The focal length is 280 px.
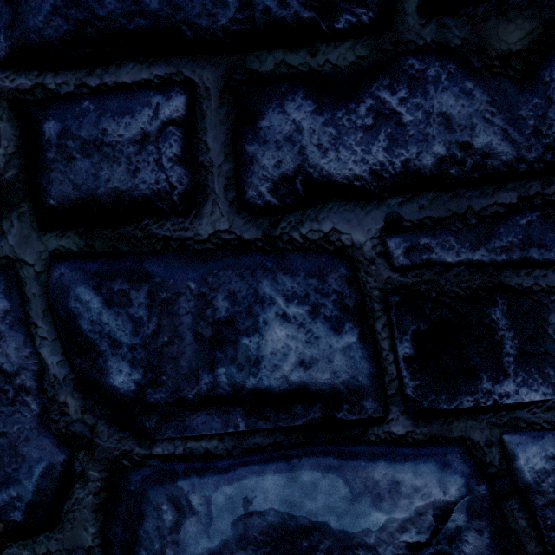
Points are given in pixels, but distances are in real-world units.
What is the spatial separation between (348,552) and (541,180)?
1.16 metres

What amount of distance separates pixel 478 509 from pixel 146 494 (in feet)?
3.08

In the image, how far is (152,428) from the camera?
768 mm

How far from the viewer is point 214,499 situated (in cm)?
78

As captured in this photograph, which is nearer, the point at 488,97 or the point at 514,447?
the point at 488,97

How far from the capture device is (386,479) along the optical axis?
30.7 inches

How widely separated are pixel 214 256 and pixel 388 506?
2.80 ft

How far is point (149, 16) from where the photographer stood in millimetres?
714

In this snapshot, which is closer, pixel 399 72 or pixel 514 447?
pixel 399 72

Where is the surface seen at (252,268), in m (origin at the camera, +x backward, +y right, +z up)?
(-0.75, -0.07, 0.02)

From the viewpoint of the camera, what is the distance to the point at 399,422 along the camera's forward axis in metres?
0.77

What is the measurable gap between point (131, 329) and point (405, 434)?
2.66ft

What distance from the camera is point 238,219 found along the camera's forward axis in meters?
0.74

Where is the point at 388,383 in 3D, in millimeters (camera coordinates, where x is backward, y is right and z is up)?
(-768, 308, -294)

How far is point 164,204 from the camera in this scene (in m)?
0.74

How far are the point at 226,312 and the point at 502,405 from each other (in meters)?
0.81

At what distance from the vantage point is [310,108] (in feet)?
2.39

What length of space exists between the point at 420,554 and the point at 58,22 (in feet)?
5.73

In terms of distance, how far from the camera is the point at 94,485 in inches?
30.5

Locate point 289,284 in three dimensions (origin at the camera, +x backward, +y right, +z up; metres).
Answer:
(-0.75, 0.03, -0.02)
